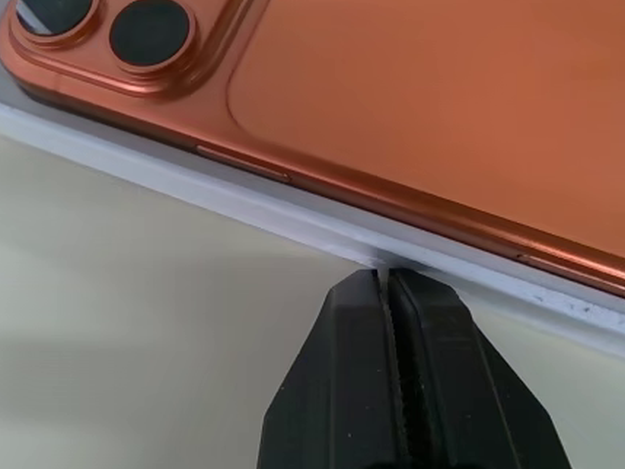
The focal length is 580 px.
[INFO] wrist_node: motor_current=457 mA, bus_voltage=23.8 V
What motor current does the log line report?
457 mA

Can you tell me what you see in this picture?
I see the back of an orange phone on a white, box-like object with a pale surface beside it, and my black gripper fingers pointing at its edge.

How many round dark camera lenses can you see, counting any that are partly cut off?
Two

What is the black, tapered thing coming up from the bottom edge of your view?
It is my gripper, with its two fingers close together.

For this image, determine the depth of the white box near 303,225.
95 mm

